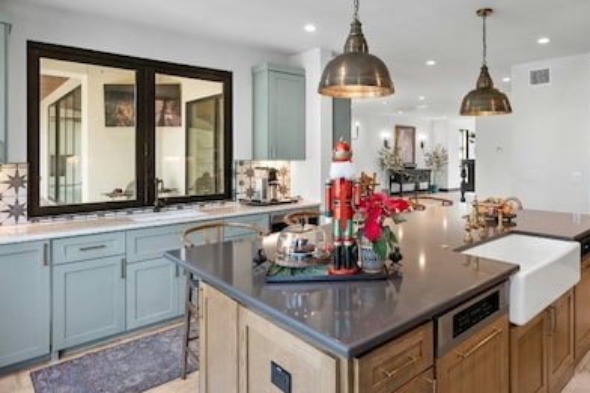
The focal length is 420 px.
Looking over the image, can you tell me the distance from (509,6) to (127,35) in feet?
10.8

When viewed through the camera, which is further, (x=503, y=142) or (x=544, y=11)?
(x=503, y=142)

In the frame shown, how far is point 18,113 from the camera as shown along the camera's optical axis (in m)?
3.50

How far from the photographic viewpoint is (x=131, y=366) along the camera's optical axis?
3149 millimetres

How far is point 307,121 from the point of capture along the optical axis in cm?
463

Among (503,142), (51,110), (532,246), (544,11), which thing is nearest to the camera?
(532,246)

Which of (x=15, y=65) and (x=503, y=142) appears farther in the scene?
(x=503, y=142)

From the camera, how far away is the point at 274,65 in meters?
4.37

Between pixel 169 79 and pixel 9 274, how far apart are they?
6.70 ft

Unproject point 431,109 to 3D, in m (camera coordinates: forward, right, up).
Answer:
(10.19, 3.54, 2.26)

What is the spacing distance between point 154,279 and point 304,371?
2.51m

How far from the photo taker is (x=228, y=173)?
4616 millimetres

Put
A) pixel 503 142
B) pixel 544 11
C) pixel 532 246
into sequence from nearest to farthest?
1. pixel 532 246
2. pixel 544 11
3. pixel 503 142

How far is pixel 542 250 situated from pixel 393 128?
1029cm

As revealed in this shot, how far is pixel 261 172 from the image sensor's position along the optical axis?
4.50 m

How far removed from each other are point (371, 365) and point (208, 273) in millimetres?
879

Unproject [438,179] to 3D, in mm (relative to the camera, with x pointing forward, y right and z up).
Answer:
(13562, 4899, 569)

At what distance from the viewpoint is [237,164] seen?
15.3 feet

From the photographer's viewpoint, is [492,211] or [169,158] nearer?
[492,211]

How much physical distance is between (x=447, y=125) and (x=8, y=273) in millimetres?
12976

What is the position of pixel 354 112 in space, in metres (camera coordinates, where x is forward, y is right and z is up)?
(10.85, 1.63, 2.27)

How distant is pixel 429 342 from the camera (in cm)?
141

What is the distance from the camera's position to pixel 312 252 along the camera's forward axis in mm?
1837
